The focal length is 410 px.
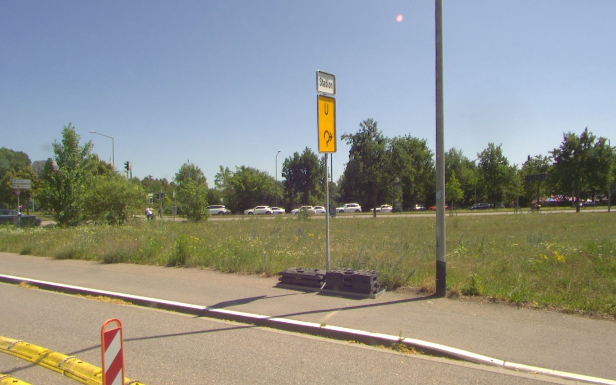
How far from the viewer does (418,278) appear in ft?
24.5

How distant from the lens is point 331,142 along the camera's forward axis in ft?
23.4

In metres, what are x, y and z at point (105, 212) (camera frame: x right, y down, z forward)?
(-12.52, 1.16, 25.33)

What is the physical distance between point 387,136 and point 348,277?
4107cm

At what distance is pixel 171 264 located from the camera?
979cm

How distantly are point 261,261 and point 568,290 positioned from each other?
5.64 m

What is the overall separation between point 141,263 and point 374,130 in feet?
129

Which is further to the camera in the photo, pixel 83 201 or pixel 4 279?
pixel 83 201

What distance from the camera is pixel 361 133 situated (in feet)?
152

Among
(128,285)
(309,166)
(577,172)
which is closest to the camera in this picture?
(128,285)

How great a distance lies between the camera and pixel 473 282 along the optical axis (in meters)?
6.52

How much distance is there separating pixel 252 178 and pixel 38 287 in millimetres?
61181

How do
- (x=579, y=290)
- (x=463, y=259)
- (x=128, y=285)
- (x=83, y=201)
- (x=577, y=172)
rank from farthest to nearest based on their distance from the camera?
(x=577, y=172), (x=83, y=201), (x=463, y=259), (x=128, y=285), (x=579, y=290)

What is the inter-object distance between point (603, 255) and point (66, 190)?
25.5m

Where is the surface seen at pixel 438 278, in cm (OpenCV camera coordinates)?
(214, 136, 675)

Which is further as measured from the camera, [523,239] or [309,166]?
[309,166]

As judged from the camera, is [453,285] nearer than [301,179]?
Yes

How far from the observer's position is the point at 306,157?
6915 centimetres

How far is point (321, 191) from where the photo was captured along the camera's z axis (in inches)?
2858

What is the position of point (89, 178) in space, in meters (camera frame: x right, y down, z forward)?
(-14.38, -0.89, 27.10)

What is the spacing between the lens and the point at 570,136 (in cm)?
5672

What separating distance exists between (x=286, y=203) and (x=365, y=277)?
69.8m

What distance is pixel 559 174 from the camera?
55091 mm
